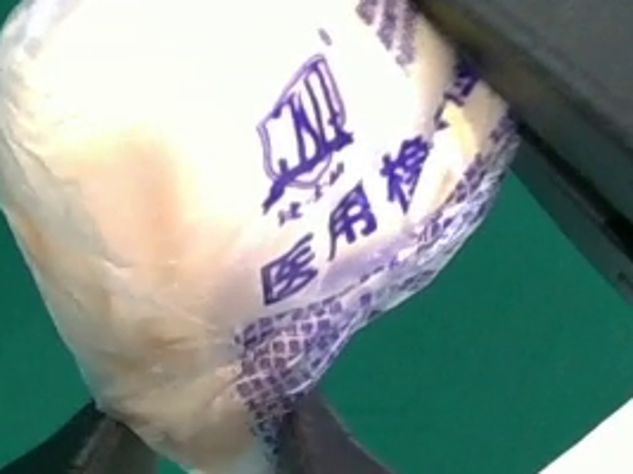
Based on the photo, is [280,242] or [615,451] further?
[615,451]

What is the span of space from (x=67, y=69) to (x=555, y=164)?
6.1 centimetres

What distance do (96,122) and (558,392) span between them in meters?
0.435

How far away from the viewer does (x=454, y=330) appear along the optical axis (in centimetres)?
43.7

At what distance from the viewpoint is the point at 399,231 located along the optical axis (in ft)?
0.369

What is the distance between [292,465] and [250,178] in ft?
0.111

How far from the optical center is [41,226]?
0.104 metres

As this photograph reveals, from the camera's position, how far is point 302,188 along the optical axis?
0.343 feet

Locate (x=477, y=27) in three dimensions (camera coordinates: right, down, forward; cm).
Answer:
(1.7, -2.3, 10.4)

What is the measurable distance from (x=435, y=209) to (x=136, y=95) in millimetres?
39

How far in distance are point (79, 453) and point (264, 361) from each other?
0.083 feet

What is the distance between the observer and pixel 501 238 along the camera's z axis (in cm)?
45.3

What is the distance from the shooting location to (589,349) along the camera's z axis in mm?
508

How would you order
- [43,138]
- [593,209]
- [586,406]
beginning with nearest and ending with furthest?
[43,138]
[593,209]
[586,406]

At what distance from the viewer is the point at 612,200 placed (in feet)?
0.354

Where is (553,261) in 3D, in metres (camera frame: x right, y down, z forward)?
(0.119, 0.013, 0.481)

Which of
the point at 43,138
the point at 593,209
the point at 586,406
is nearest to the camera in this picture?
the point at 43,138

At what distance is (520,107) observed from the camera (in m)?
0.111

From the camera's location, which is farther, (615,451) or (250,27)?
(615,451)

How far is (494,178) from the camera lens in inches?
4.77

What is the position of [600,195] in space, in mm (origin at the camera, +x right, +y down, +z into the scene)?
(32, -5, 109)
